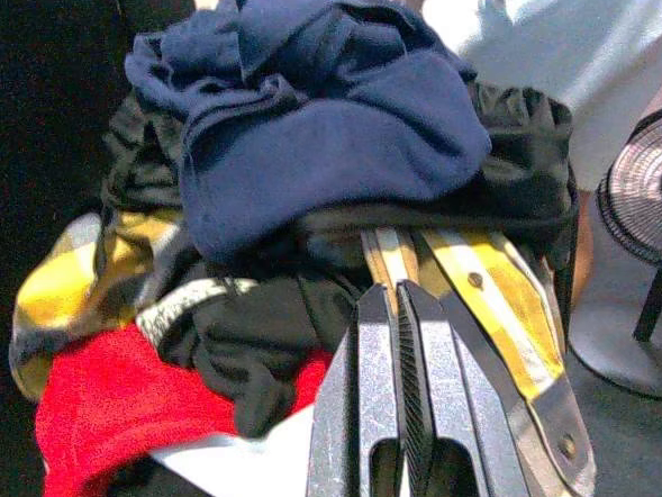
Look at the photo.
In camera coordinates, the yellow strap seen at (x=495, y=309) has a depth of 23.0 cm.
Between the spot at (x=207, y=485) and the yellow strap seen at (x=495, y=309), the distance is 15.9 cm.
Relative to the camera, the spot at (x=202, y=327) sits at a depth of 22.2 cm.
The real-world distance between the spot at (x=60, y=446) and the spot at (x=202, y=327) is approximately 8.3 cm.
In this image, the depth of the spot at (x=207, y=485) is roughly 20.6 cm.
